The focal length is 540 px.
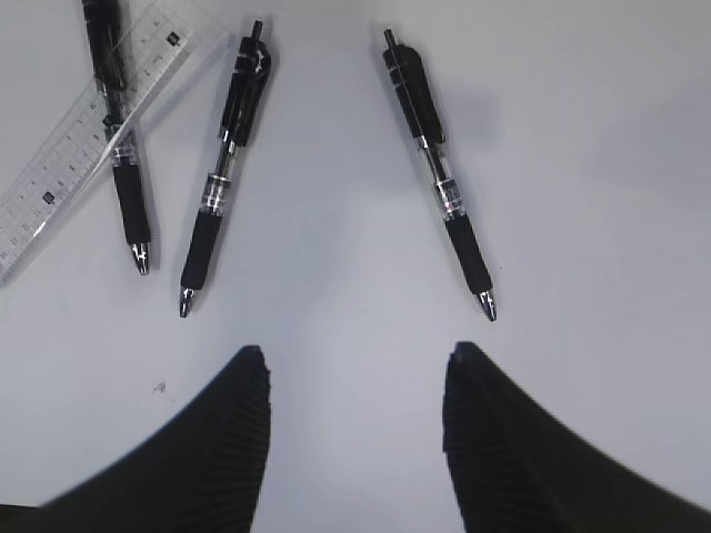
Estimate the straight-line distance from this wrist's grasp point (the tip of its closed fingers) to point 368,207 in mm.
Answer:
156

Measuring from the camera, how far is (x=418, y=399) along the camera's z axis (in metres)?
0.280

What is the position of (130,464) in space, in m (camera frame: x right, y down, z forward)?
(-0.031, 0.030, 0.074)

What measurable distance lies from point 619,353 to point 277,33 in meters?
0.230

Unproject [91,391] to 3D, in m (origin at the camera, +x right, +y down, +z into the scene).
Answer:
(-0.139, 0.076, 0.287)

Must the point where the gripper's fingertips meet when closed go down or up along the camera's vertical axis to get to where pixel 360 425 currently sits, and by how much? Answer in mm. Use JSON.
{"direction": "down", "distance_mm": 68}

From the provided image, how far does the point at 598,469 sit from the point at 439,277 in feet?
0.660

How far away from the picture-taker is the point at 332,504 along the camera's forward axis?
0.289 meters

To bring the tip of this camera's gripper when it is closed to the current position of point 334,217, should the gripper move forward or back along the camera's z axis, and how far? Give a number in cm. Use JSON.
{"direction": "forward", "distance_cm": 15.0}

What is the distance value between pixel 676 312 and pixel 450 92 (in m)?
0.154

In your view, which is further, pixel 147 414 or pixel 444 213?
pixel 147 414

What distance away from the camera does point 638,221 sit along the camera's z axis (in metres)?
0.266

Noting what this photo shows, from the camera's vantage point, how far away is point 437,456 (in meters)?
0.283

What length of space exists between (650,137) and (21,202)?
308 mm

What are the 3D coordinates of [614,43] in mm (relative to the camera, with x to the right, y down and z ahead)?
(120, -94, 257)

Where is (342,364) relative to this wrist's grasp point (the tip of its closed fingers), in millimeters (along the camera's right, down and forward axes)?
(-6, 36, 159)

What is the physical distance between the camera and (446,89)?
10.32 inches

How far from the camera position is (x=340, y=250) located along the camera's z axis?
0.896ft

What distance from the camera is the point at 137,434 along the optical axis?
288 millimetres

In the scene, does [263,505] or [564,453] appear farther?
[263,505]

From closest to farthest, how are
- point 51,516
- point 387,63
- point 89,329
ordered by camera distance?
point 51,516, point 387,63, point 89,329

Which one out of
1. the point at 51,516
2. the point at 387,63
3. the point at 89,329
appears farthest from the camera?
the point at 89,329

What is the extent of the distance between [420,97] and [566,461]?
205mm

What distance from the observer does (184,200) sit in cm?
27.3

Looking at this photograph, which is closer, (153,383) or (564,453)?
(564,453)

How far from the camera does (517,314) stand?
273 millimetres

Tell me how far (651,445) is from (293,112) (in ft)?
0.804
